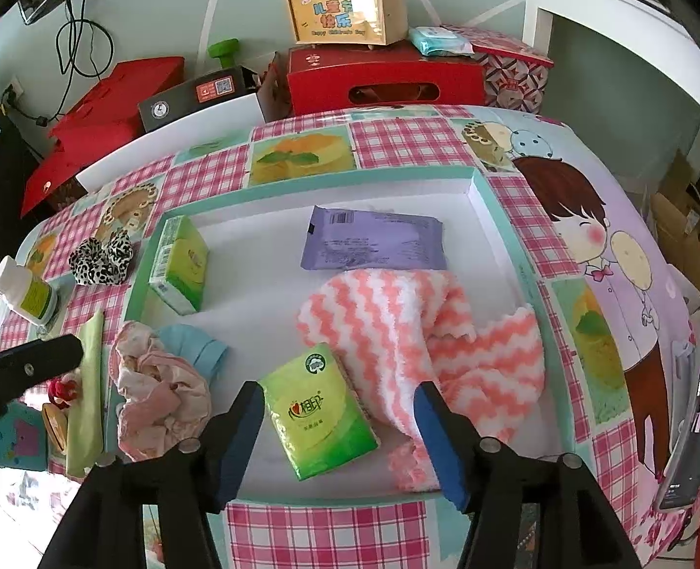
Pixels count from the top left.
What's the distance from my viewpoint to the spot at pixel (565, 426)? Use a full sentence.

The depth of the spot at pixel (565, 426) is 4.8 in.

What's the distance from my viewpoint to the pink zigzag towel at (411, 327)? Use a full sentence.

The depth of the pink zigzag towel at (411, 327) is 5.4 in.

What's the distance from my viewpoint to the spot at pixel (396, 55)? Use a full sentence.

The depth of the spot at pixel (396, 55) is 15.2 in.

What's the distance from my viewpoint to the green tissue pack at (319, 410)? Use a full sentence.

The depth of the green tissue pack at (319, 410) is 5.4 in.

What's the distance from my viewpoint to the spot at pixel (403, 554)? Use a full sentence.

The depth of the spot at pixel (403, 554) is 4.5 in.

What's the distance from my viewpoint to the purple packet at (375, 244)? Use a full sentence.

The depth of the purple packet at (375, 244) is 8.1 in.

